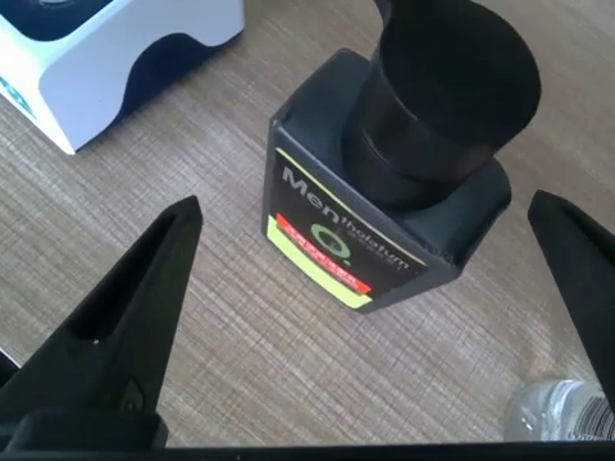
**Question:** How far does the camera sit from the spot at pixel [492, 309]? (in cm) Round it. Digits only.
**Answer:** 20

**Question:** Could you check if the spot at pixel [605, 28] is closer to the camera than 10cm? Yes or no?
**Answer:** No

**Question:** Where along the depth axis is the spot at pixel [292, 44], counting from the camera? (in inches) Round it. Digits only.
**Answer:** 9

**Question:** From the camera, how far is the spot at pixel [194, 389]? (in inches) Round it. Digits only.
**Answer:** 7

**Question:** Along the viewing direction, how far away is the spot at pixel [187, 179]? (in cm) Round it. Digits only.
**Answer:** 20

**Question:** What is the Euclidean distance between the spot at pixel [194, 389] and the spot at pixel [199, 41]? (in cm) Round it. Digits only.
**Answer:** 15

